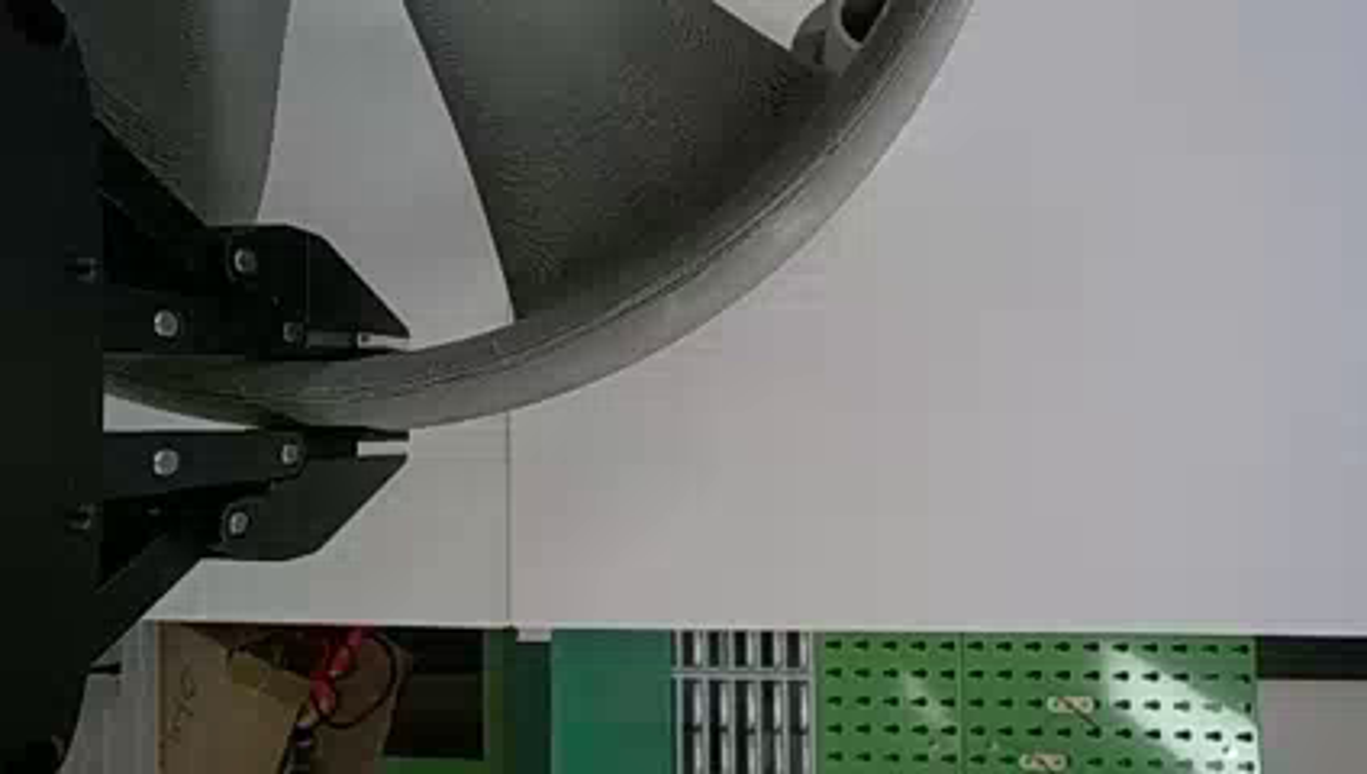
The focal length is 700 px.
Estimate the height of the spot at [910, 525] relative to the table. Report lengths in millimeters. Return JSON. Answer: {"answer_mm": 0}
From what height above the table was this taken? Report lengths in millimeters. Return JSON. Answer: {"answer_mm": 407}
